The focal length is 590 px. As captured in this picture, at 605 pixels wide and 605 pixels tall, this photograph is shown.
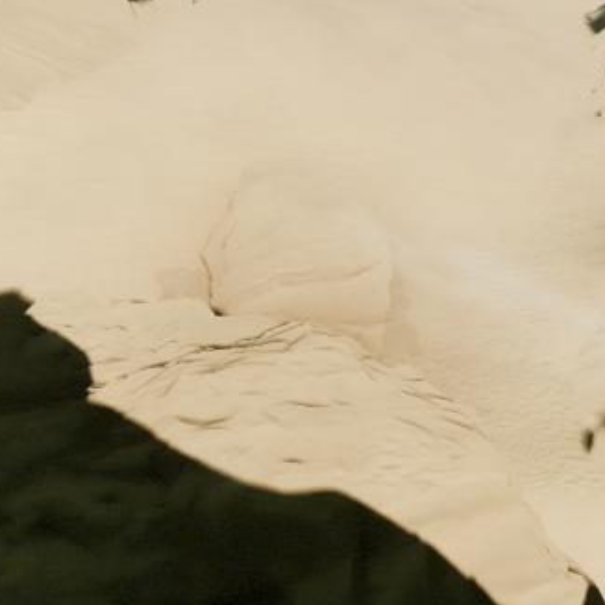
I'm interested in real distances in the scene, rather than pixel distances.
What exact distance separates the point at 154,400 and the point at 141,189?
2013cm

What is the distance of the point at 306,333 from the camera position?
49.3ft

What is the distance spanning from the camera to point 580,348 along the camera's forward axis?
96.3ft

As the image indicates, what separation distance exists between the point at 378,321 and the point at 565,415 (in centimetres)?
895

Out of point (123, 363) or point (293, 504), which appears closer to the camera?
point (293, 504)

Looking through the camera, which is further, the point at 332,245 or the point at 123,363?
the point at 332,245

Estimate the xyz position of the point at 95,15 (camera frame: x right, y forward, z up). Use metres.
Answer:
(-13.53, 36.61, 18.81)

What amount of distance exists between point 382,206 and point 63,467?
25477mm

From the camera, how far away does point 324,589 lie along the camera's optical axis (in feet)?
36.3

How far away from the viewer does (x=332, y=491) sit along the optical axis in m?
11.6

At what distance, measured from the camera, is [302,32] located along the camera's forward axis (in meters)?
43.2

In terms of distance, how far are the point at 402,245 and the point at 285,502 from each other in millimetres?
23537

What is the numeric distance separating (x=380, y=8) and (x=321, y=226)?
3719 centimetres

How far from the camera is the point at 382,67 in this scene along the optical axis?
42.8 metres

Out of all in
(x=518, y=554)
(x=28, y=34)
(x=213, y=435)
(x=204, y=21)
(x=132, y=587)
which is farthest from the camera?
(x=204, y=21)

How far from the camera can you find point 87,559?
1074cm

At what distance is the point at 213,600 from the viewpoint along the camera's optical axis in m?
10.9

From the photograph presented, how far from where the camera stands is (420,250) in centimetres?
3305

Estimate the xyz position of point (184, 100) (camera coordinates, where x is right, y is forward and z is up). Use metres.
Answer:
(-7.28, 35.14, 12.52)

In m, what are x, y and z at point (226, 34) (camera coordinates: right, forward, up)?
(-5.47, 40.68, 19.47)

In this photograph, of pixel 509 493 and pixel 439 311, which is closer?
pixel 509 493

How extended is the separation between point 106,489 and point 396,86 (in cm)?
3740

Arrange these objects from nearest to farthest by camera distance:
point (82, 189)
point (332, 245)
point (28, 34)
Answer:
point (332, 245) → point (82, 189) → point (28, 34)
